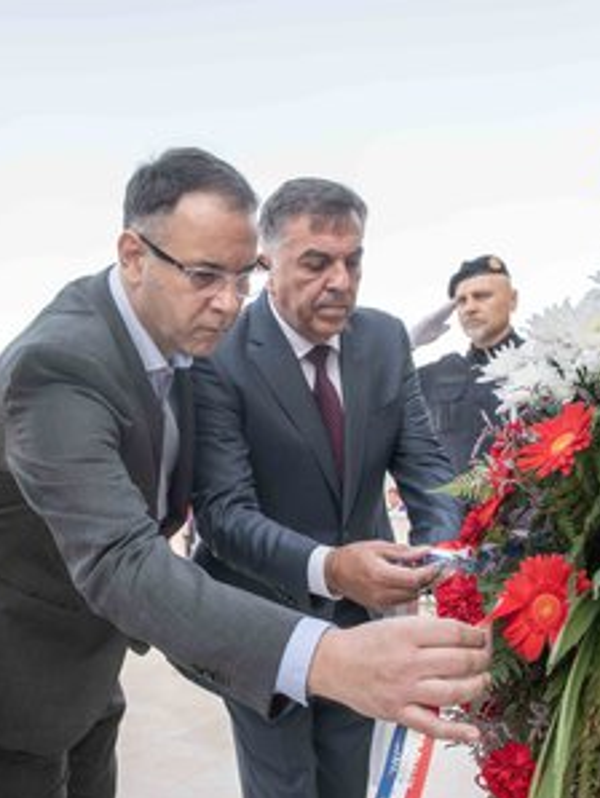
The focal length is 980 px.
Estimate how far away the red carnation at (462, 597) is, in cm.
135.3
